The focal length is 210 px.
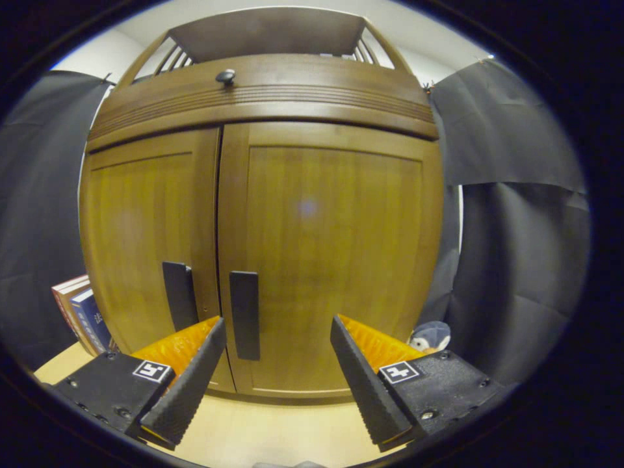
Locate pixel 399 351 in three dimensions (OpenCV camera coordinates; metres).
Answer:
(0.053, 0.074, 0.093)

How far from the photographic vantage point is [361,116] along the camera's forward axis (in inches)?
8.28

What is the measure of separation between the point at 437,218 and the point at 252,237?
0.234 m

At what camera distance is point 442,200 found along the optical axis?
0.767ft

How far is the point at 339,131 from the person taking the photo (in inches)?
8.36

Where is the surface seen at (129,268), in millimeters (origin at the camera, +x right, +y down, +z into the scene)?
(-261, 57, 210)

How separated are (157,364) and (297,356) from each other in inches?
9.92

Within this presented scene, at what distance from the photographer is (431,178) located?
228 mm

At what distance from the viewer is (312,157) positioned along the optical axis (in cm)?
21.5

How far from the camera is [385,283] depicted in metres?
0.247

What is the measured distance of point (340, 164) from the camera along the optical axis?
0.219 metres

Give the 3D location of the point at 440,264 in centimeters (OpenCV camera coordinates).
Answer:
(68.9, 17.1, 94.3)

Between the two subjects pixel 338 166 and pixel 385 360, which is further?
pixel 338 166

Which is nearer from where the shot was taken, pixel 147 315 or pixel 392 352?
pixel 392 352

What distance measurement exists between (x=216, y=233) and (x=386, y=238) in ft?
0.654

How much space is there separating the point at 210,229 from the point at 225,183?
2.47 inches

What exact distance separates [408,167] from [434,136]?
0.077 metres

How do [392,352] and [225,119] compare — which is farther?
[225,119]

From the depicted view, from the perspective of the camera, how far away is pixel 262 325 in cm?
24.5

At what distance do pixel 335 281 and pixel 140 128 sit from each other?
36.4cm

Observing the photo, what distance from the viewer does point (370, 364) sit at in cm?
8.4
